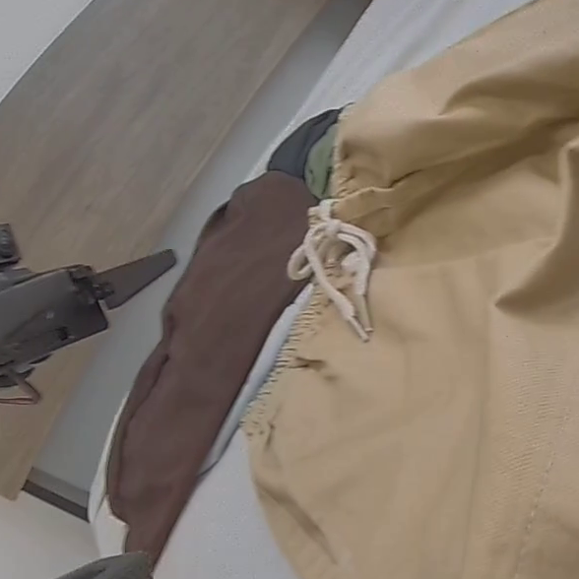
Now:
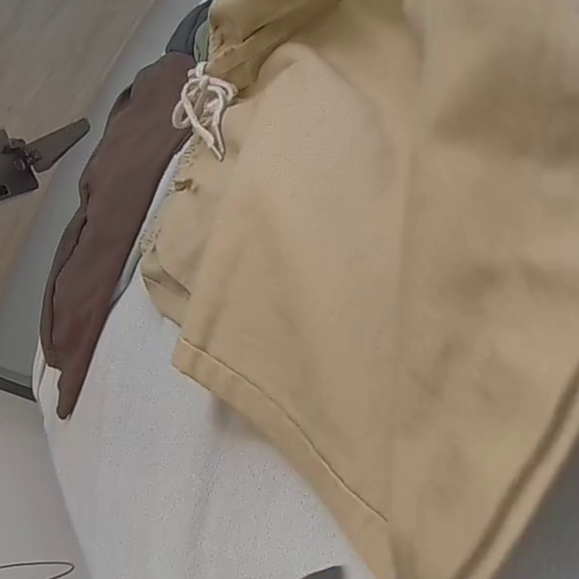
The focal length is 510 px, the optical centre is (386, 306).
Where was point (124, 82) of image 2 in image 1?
[216, 196]
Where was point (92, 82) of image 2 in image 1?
[175, 188]
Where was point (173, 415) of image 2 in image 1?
out of view
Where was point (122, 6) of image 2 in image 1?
[213, 109]
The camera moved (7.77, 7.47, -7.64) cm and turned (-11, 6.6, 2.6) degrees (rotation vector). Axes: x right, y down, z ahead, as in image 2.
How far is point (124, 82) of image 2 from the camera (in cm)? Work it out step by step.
In image 1: (216, 196)
Lens distortion: too large to triangulate
Depth ≈ 91.7 cm
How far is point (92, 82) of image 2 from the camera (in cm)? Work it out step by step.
In image 1: (175, 188)
Lens distortion: too large to triangulate
Depth ≈ 87.8 cm
